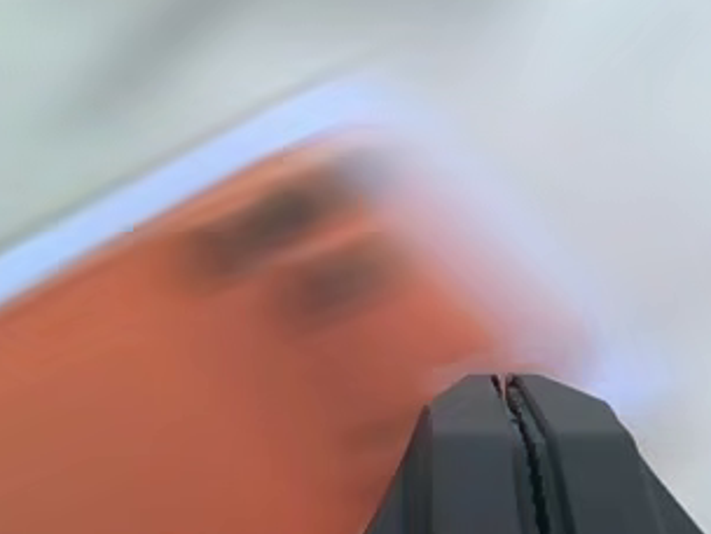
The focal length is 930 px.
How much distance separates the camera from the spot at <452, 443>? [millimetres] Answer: It's about 75 mm away.
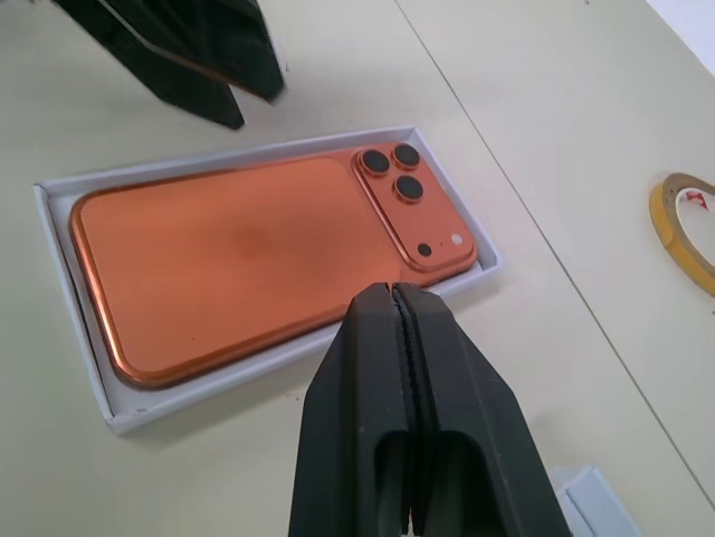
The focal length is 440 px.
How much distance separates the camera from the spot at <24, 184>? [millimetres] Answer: It's about 176 mm away.
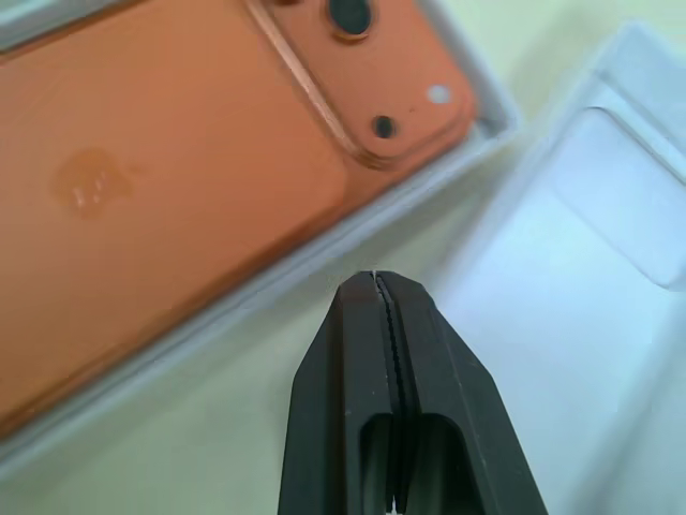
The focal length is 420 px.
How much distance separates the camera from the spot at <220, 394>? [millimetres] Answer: It's about 116 mm away.
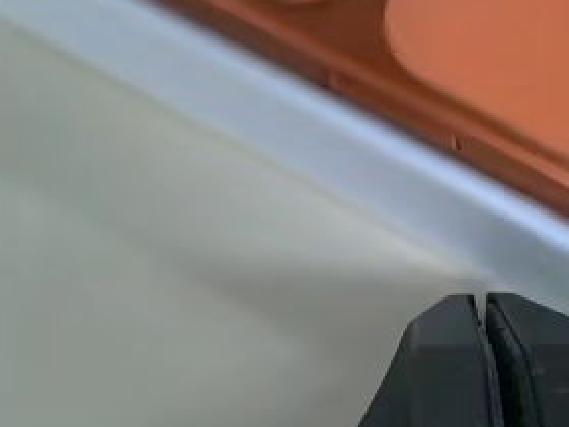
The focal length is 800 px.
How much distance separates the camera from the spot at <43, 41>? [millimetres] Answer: It's about 113 mm away.
